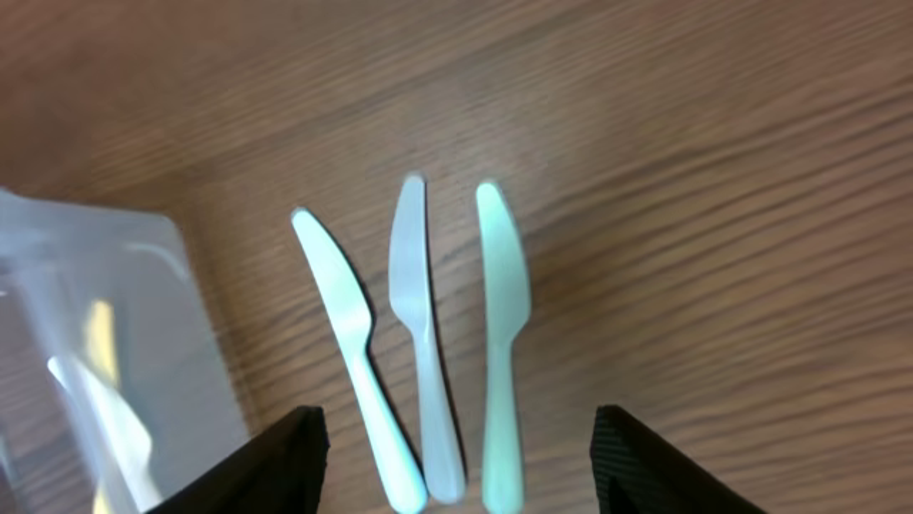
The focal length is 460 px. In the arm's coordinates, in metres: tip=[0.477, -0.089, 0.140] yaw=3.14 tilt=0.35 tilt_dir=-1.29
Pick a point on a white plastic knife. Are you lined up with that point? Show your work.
White plastic knife: pixel (508, 301)
Spot straight below the gripper: (482, 297)
Offset right in the image: about 0.014 m
Offset up in the image: about -0.002 m
Image right, in the arm's axes = (cos(yaw), sin(yaw)) = (cos(3.14), sin(3.14)) = (-1.000, 0.002)
Image up, in the arm's axes = (-sin(yaw), cos(yaw)) = (-0.002, -1.000)
Move = offset right * image right + offset up * image up = 0.014 * (-1.000, 0.002) + (-0.002) * (-0.002, -1.000) = (-0.014, 0.002) m
New position = tip + move = (0.477, -0.089) + (-0.014, 0.002) = (0.463, -0.087) m
Distance to move = sqrt((-0.014)^2 + 0.002^2) = 0.014 m
Lined up (within 0.02 m)? 0.014 < 0.02, so yes
